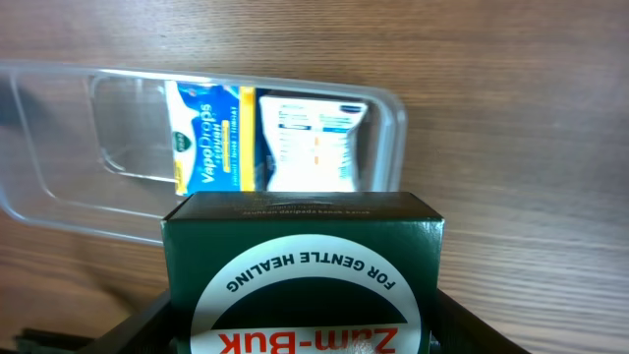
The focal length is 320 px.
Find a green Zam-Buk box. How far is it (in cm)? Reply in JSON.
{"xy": [305, 269], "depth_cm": 7.3}
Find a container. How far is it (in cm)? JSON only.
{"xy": [88, 180], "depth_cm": 36.3}
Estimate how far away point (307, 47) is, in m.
0.27
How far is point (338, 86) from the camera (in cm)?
27.8
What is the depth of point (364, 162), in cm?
30.1
